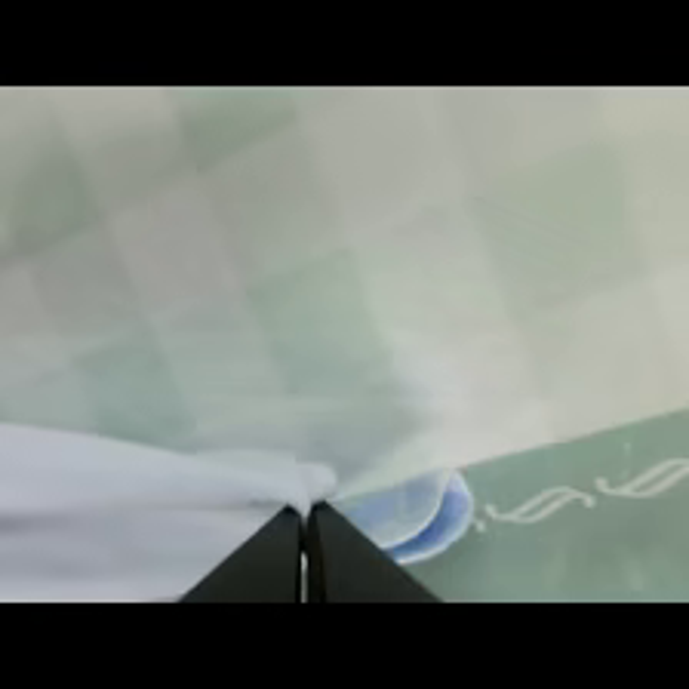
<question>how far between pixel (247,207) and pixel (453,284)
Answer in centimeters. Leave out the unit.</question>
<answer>7.4</answer>
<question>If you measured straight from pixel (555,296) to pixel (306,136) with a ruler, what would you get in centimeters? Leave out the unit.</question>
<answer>9.4</answer>
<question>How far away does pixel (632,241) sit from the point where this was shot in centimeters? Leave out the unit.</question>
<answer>20.9</answer>
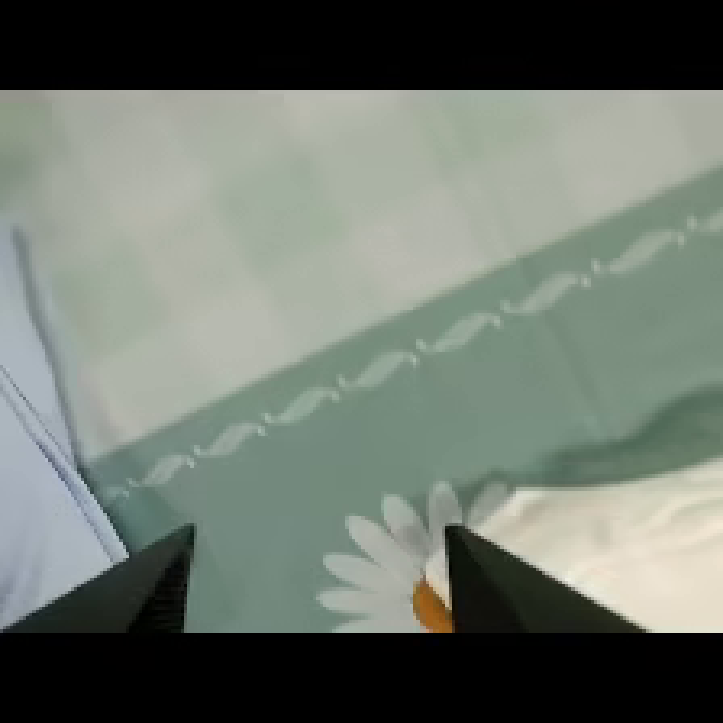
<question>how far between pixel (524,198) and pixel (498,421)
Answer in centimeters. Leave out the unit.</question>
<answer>9.3</answer>
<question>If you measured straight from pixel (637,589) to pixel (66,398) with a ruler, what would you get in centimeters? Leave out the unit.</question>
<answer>27.5</answer>
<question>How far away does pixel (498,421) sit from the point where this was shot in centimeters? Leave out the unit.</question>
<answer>32.1</answer>
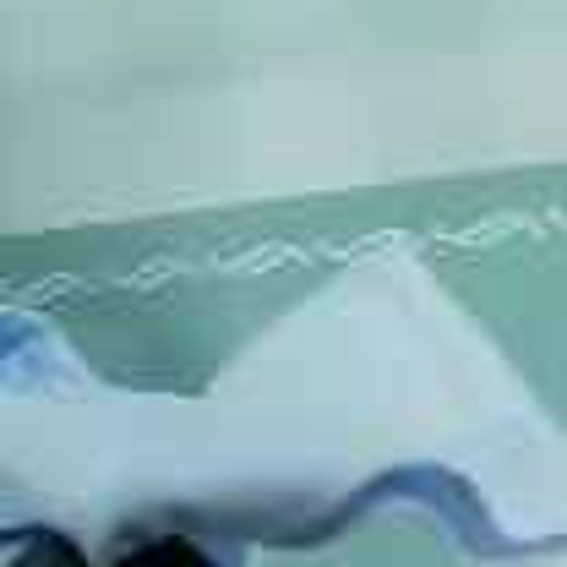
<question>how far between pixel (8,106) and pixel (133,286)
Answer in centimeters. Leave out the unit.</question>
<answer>7.6</answer>
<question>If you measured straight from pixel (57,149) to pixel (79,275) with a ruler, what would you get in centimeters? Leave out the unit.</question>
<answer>4.3</answer>
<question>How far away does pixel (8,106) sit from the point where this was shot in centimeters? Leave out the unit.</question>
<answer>41.3</answer>
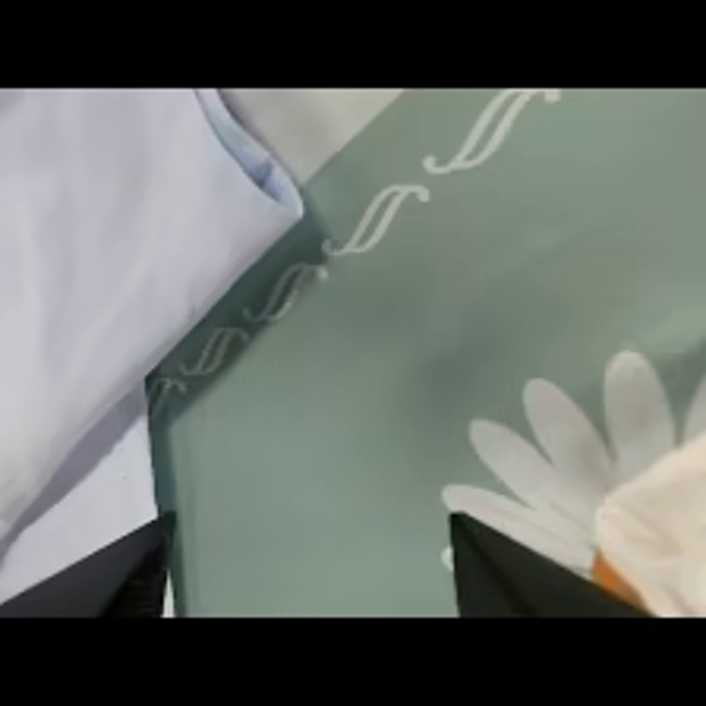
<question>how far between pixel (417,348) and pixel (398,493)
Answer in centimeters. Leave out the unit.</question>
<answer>4.9</answer>
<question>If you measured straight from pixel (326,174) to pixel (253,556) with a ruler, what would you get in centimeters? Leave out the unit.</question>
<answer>14.3</answer>
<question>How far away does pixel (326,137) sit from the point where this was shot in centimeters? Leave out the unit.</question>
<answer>18.7</answer>
